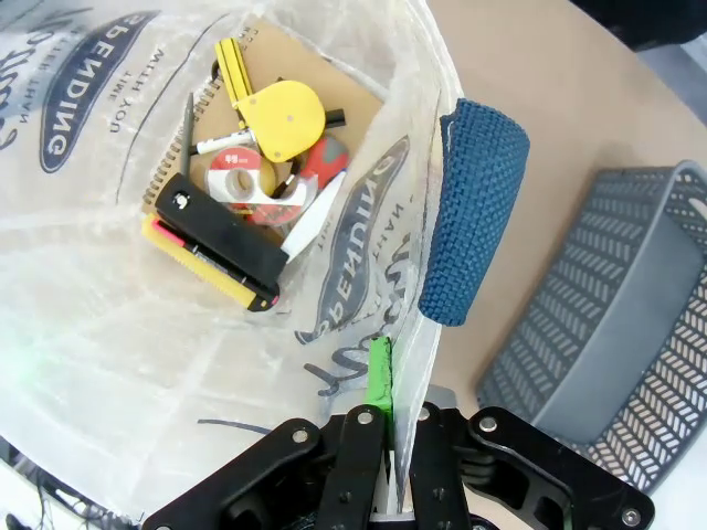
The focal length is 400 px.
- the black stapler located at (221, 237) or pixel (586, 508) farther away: The black stapler located at (221, 237).
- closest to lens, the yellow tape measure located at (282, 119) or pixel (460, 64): The yellow tape measure located at (282, 119).
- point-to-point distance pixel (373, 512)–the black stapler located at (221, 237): 26.1 cm.
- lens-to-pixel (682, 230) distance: 34.9 cm.
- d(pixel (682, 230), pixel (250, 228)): 46.2 cm.
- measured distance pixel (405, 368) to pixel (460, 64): 30.5 cm.
